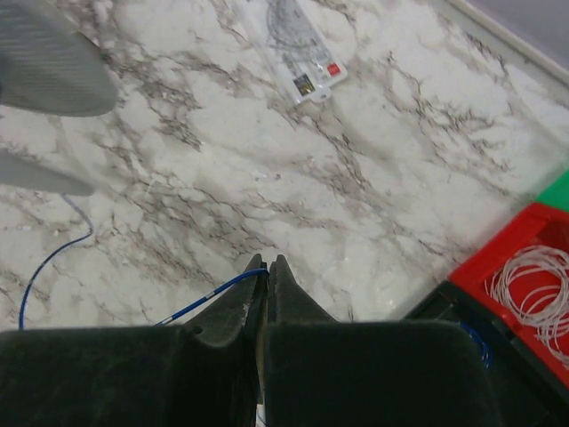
Question: For this image, determine the depth of the spot at pixel (330, 130). Measure in centimeters. No need to be exact. Just the number.
Answer: 42

Question: Camera-to-spot at pixel (385, 118) range? Measure in centimeters. No need to be exact. Just the number.
Answer: 42

Question: What's the depth of the spot at pixel (32, 229) in this frame? Measure in centimeters. No need to be exact. Just the number.
Answer: 44

Question: Depth reading at the spot at pixel (174, 57)? Measure in centimeters. No need to be exact. Just the number.
Answer: 45

Question: For this image, is the spot at pixel (353, 21) less than 91 cm away from the camera? Yes or no?
Answer: Yes.

